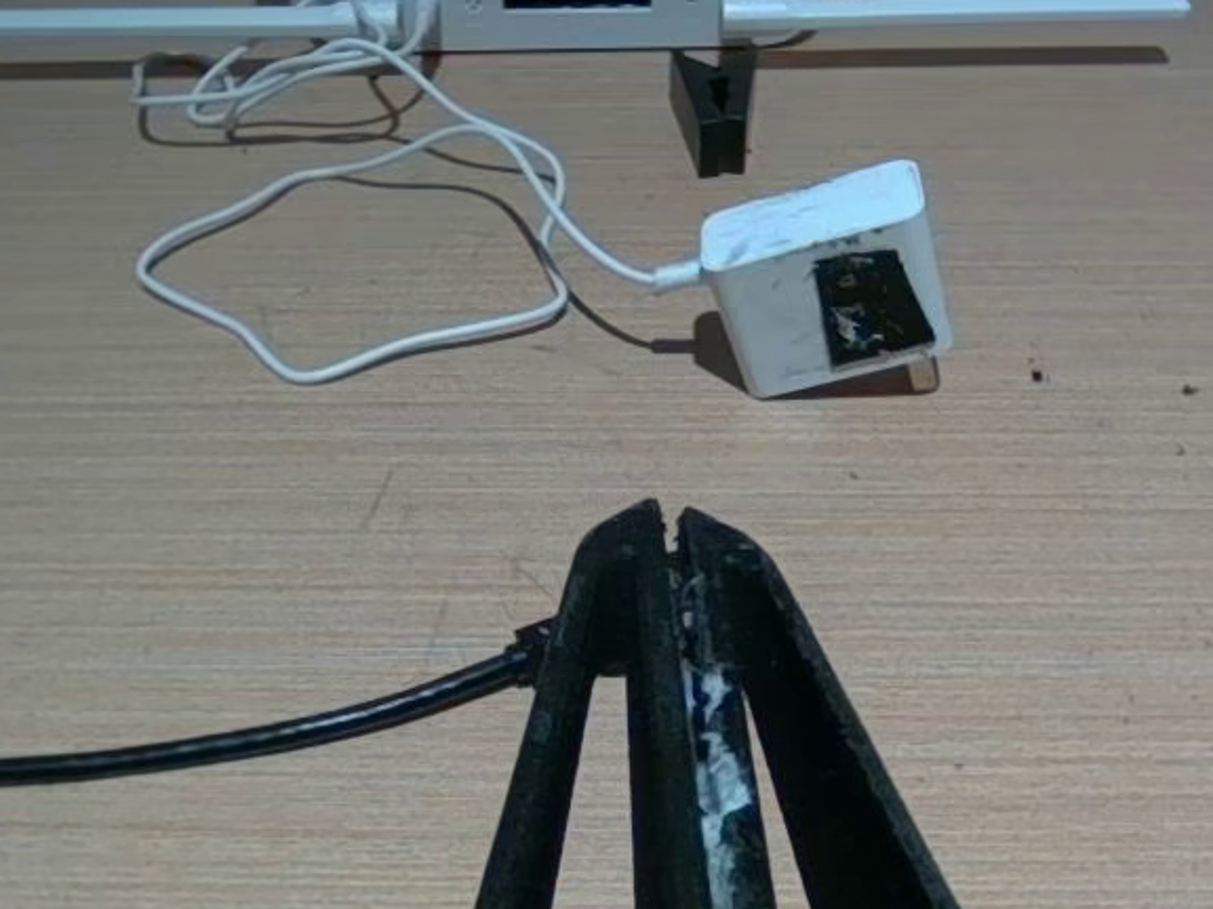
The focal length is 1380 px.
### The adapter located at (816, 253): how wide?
Approx. 2.3 inches

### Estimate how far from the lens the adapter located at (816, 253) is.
Approx. 14.2 inches

